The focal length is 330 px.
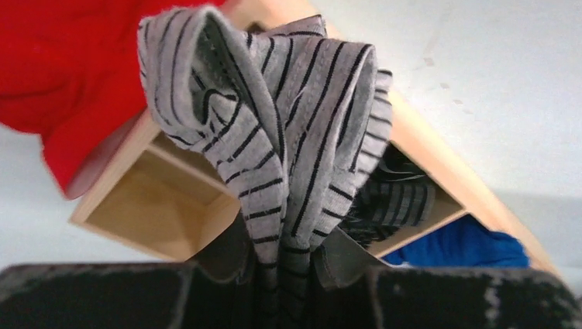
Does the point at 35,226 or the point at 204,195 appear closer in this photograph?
the point at 204,195

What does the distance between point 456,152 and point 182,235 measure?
7.59 inches

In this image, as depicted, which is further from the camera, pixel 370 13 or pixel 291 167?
pixel 370 13

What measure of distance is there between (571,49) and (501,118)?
4.8 cm

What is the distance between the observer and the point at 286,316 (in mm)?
90

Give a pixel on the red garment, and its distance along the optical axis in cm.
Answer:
(78, 51), 16.4 cm

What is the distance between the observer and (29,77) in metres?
0.169

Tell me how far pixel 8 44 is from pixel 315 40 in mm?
156

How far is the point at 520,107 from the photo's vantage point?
200mm

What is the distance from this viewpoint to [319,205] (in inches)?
3.37

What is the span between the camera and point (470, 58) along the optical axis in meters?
0.178

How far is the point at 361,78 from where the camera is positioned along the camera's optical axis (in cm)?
8.6

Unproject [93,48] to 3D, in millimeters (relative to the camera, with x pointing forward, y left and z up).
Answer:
(163, 98, 58)

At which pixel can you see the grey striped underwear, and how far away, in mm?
(279, 128), 82 mm

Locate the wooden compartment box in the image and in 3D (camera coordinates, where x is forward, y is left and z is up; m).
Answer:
(178, 198), at (0.239, 0.080, -0.024)

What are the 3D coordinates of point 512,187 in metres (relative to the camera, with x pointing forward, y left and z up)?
(0.251, -0.168, -0.018)

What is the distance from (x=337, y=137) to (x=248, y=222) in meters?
0.032

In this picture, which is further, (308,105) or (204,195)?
(204,195)

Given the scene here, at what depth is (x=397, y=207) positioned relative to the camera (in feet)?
0.511

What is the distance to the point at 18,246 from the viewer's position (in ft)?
0.951
